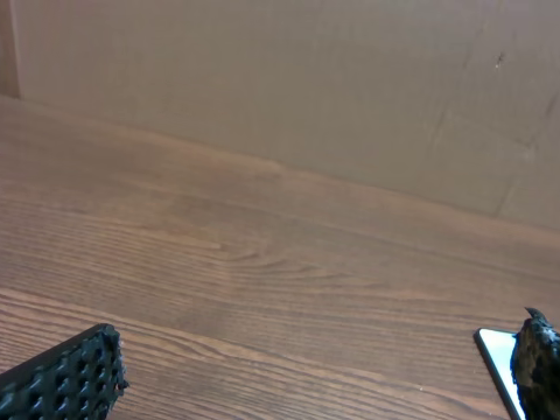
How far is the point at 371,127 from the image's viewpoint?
58.2 centimetres

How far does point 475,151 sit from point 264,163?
1.091 ft

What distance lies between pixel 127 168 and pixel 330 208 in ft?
0.908

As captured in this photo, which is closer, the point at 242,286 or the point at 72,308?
the point at 72,308

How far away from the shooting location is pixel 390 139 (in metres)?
0.585

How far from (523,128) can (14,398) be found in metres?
0.651

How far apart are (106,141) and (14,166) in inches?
5.11

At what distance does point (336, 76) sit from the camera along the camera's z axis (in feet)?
1.827

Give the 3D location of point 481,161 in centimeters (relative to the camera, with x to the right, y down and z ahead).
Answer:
(31.8, -7.6, 57.7)

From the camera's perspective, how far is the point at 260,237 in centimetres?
43.4

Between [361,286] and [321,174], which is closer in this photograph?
[361,286]

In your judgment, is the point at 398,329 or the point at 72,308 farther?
the point at 398,329

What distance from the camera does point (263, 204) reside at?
1.635 feet

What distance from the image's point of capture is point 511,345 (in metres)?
0.342

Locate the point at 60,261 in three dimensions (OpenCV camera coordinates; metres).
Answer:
(-0.194, 0.046, 0.347)

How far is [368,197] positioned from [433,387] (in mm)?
323

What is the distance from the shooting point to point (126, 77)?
607 mm

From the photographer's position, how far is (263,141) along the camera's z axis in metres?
0.618

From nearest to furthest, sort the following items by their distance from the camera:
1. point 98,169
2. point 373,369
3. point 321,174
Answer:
point 373,369 < point 98,169 < point 321,174

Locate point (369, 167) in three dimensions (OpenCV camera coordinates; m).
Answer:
(0.146, -0.069, 0.610)

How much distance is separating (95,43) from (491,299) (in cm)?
65.4

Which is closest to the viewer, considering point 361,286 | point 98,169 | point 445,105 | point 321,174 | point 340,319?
point 340,319

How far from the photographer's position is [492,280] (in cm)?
44.5
